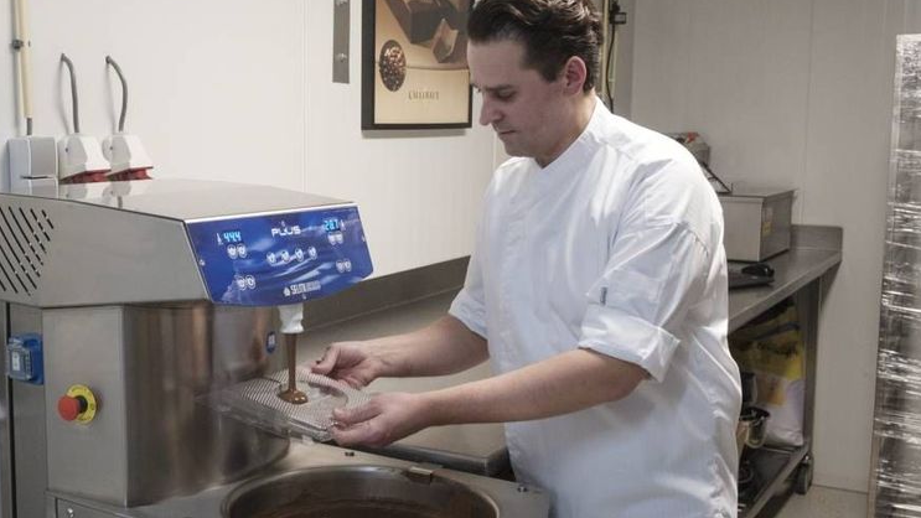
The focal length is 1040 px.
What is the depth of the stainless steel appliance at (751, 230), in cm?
344.9
